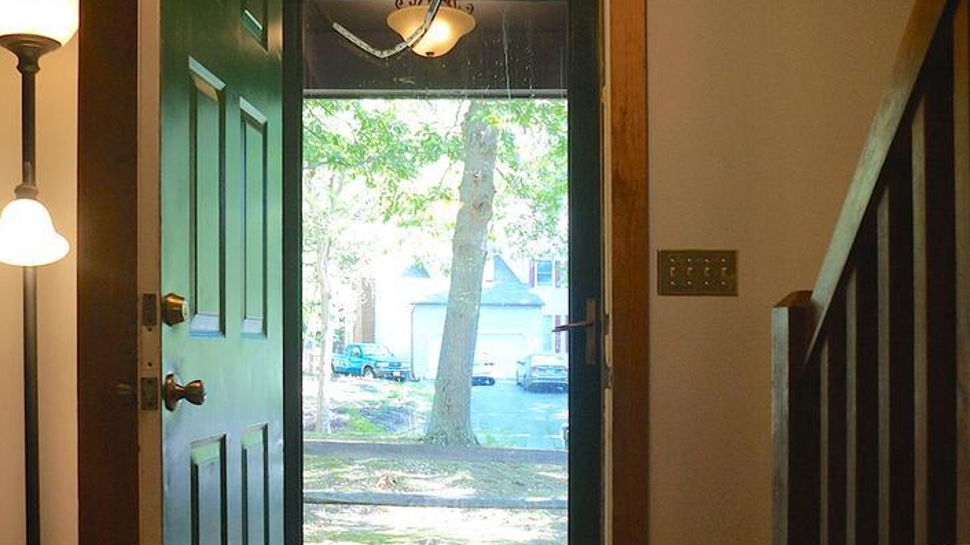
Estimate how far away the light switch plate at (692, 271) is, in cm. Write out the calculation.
Edge pixels: (656, 273), (738, 273)
Real span ≈ 21.8 cm
Span in pixels = 738 - 656 = 82 px
Focal length ≈ 1410 px
Distance = focal length · real span / span in pixels = 1410 · 21.8 / 82 = 374.9 cm
